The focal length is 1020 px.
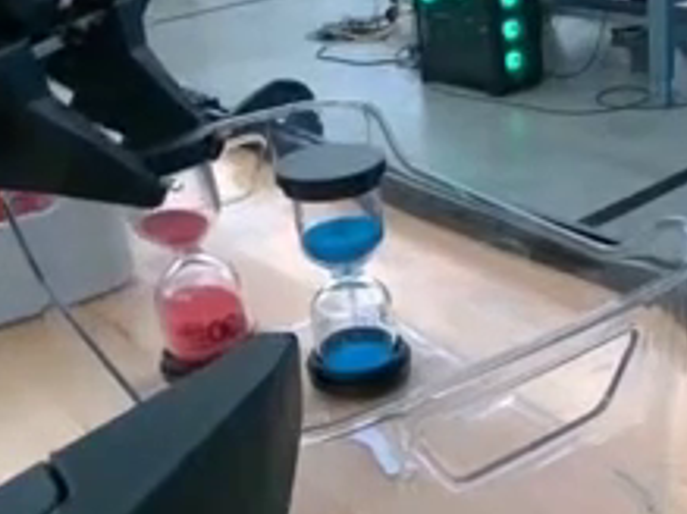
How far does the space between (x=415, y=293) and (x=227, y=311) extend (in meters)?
0.118

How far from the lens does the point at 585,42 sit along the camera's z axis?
3.765 meters

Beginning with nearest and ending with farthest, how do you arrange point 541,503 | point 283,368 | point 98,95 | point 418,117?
1. point 283,368
2. point 541,503
3. point 98,95
4. point 418,117

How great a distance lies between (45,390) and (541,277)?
247 mm

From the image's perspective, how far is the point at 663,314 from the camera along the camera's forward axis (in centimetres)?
29.8

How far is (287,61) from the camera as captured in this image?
13.067ft

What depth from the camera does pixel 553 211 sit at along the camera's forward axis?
2638 mm

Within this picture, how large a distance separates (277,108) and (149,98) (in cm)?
35.8

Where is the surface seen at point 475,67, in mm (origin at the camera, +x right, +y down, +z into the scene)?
(472, -673, 3555)

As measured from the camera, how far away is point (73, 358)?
0.520m

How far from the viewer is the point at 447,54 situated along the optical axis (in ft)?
11.935

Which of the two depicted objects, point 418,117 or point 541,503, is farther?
point 418,117

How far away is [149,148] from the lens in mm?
437

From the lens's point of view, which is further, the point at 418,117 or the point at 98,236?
the point at 418,117

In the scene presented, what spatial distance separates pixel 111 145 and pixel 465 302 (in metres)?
0.203

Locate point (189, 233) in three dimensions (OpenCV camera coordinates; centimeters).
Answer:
(-6.1, -1.0, 42.6)

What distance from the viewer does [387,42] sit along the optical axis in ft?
14.096
